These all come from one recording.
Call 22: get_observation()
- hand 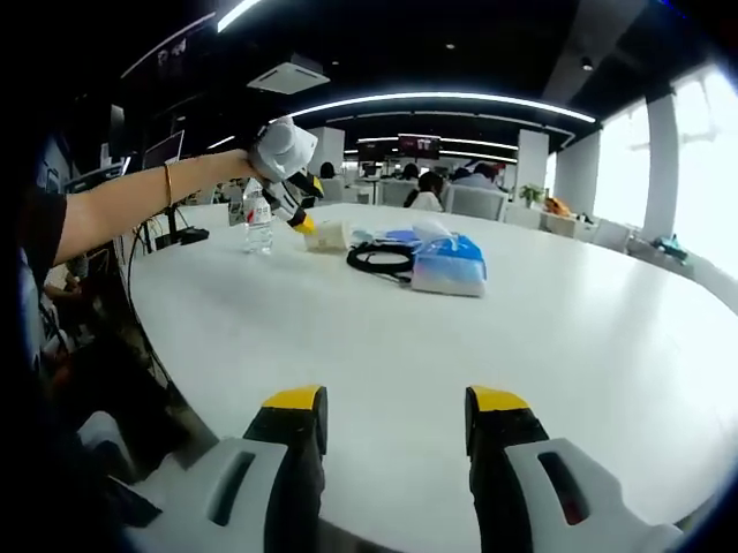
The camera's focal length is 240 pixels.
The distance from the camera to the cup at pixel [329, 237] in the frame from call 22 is 45.9 cm.
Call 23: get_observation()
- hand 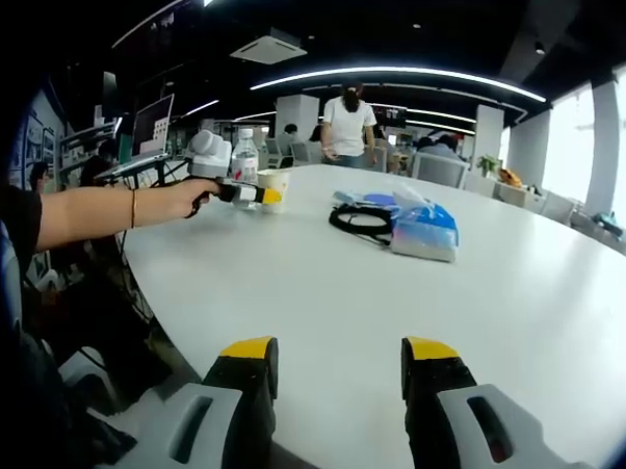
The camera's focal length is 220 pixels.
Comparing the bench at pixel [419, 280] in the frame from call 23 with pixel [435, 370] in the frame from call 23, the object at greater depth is the bench at pixel [419, 280] in the frame from call 23.
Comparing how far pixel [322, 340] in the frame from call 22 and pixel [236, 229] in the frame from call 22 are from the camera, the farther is pixel [236, 229] in the frame from call 22.
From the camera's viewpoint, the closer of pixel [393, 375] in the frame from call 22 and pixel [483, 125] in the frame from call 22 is pixel [393, 375] in the frame from call 22.
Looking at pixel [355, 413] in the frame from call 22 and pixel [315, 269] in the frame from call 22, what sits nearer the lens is pixel [355, 413] in the frame from call 22.
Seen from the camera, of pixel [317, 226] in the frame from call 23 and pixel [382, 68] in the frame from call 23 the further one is pixel [382, 68] in the frame from call 23.
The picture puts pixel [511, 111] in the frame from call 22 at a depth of 373.0 cm.
